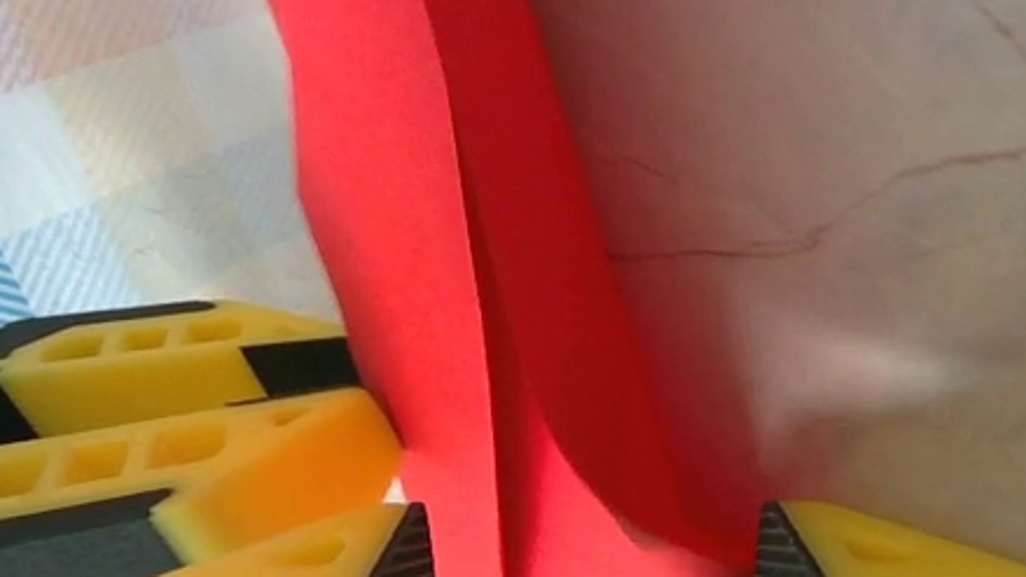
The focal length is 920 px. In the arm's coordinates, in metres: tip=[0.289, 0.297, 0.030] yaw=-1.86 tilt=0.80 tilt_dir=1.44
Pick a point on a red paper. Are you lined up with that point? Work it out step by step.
Red paper: pixel (440, 181)
Where the gripper would land if it went straight down: (714, 443)
Gap right in the image ≈ -0.033 m
Gap up in the image ≈ 0.026 m
Image right, in the arm's axes = (cos(yaw), sin(yaw)) = (cos(-1.86), sin(-1.86)) = (-0.285, -0.958)
Image up, in the arm's axes = (-sin(yaw), cos(yaw)) = (0.958, -0.285)
Move = gap right × image right + gap up × image up = -0.033 × (-0.285, -0.958) + 0.026 × (0.958, -0.285) = (0.034, 0.024) m
Goal = tip + move = (0.289, 0.297) + (0.034, 0.024) = (0.323, 0.321) m
Distance to move = √(0.034² + 0.024²) = 0.042 m
Lined up (within 0.02 m)? 0.042 ≥ 0.02, so no
